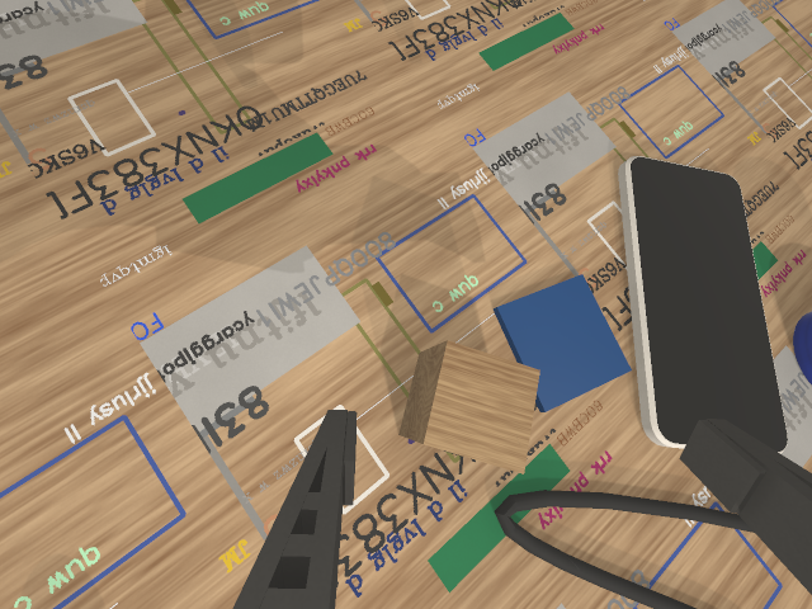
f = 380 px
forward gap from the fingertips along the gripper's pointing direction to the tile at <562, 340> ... 9 cm.
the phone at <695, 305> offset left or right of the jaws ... Right by 13 cm.
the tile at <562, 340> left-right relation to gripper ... Right.
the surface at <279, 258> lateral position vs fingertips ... Left by 8 cm.
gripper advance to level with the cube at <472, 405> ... 4 cm.
